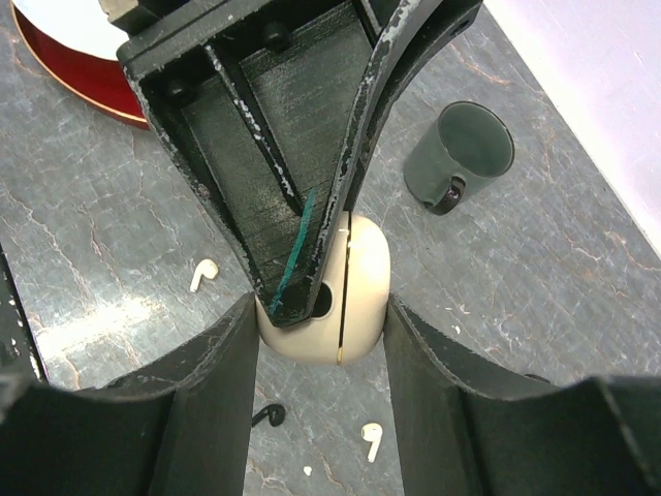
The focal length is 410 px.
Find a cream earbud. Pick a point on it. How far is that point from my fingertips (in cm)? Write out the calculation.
Where the fingertips would meet: pixel (323, 305), depth ≈ 14.9 cm
Cream earbud: pixel (208, 269), depth ≈ 36.4 cm
Forward = object depth − fingertip depth = 36.4 − 14.9 = 21.5 cm
Right of the fingertips ≈ -10.7 cm
Down from the fingertips ≈ -0.2 cm
Straight-line distance = √(forward² + right² + down²) = √(21.5² + (-10.7)² + (-0.2)²) = 24.0 cm
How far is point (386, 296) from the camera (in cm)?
13.4
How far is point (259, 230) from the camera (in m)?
0.120
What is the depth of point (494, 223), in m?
0.488
